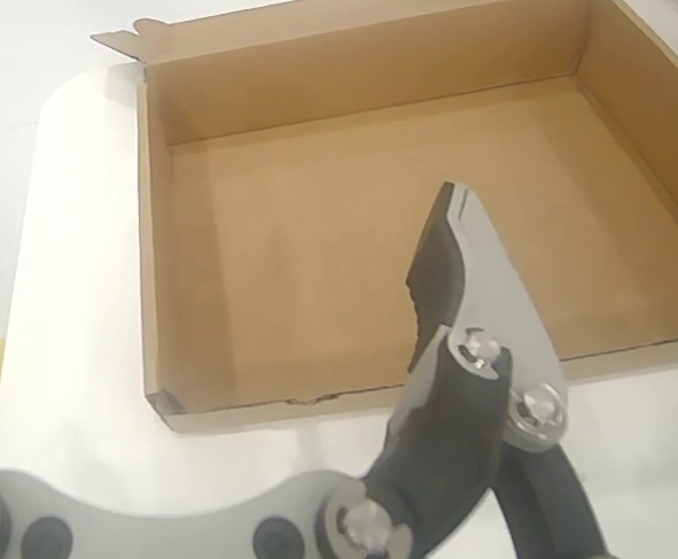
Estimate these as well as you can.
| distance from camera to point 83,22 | 61in |
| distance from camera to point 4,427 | 12in |
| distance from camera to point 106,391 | 12in |
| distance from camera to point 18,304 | 13in |
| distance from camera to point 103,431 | 12in |
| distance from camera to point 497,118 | 16in |
